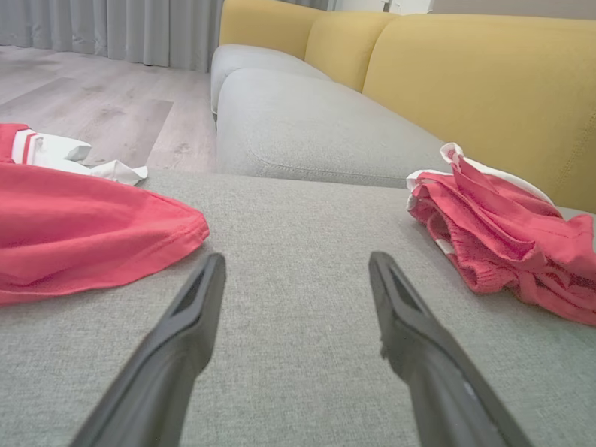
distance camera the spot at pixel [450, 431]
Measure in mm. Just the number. 60
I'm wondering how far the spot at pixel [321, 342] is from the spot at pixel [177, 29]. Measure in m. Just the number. 3.684
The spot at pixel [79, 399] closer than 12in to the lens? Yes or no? Yes
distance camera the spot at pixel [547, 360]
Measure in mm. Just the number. 237
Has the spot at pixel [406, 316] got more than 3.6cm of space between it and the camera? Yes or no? Yes
